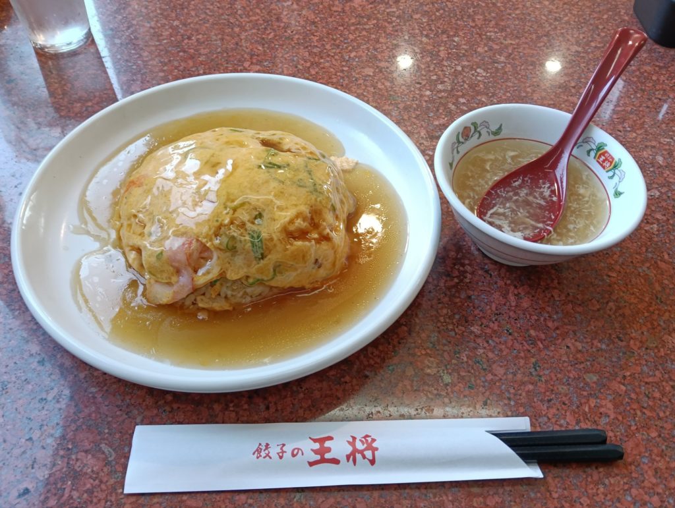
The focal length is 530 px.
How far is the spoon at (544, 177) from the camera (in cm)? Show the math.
Opposite edges: (647, 37), (493, 226)
Physical size parallel to the image plane ~ 14.7 cm
Size in the image = sqrt((647 - 493)**2 + (226 - 37)**2) = 244 px
Depth = focal length * physical size / size in the image = 530 * 14.7 / 244 = 31.9 cm
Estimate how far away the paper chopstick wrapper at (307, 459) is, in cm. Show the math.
Opposite edges: (126, 478), (536, 464)
Physical size parallel to the image plane ~ 19.3 cm
Size in the image = sqrt((536 - 126)**2 + (478 - 464)**2) = 410 px
Depth = focal length * physical size / size in the image = 530 * 19.3 / 410 = 24.9 cm
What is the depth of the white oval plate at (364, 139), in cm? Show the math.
Opposite edges: (10, 229), (441, 226)
Physical size parallel to the image plane ~ 26.0 cm
Size in the image = sqrt((441 - 10)**2 + (229 - 226)**2) = 431 px
Depth = focal length * physical size / size in the image = 530 * 26.0 / 431 = 32.0 cm
